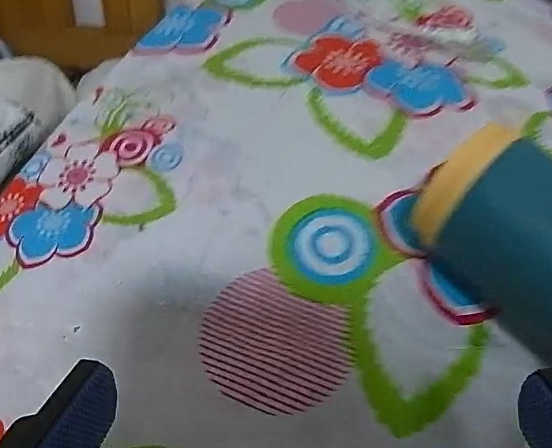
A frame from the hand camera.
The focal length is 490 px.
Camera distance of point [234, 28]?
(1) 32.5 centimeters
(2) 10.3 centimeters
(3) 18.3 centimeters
1
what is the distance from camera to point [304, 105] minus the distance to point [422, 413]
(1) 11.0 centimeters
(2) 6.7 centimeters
1
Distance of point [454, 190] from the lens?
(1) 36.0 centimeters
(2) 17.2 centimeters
2
